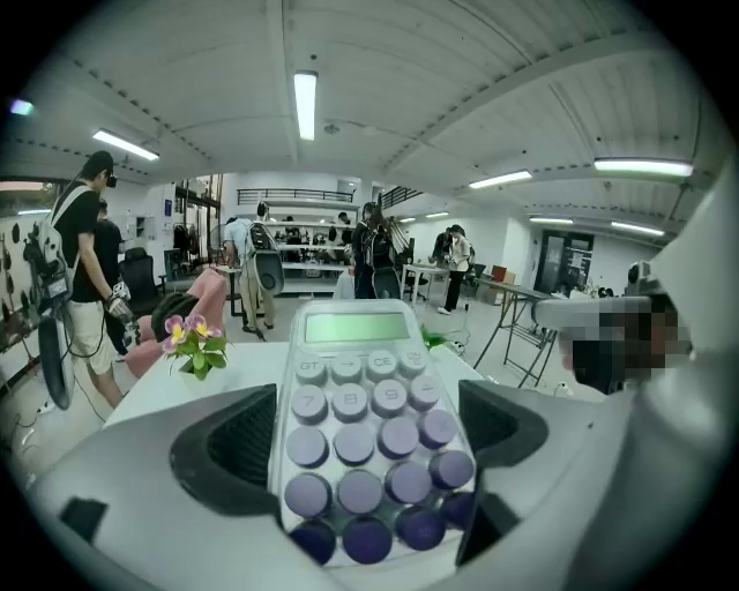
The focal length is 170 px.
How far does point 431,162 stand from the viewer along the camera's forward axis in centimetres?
279.5

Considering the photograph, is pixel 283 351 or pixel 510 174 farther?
pixel 510 174

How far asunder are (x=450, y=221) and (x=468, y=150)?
3272mm

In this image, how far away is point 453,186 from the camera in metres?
3.74

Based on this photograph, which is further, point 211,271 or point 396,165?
point 396,165

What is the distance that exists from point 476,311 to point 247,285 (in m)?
4.12

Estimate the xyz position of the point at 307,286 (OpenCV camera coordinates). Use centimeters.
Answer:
(-122.3, -22.4, 345.2)

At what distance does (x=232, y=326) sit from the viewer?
2008 mm

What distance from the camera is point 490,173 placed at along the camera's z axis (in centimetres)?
263.1

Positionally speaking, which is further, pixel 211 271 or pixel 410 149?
pixel 410 149

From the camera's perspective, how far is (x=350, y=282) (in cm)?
227.0

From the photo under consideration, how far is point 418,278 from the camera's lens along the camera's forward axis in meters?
3.18

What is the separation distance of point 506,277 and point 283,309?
543.6 centimetres

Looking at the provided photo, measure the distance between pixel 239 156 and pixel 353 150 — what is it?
94.85 inches

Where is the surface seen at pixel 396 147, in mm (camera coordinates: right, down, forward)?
(514, -2660, 2480)

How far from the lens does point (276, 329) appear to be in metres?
2.10

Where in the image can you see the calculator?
(364,421)

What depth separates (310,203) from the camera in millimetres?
3033
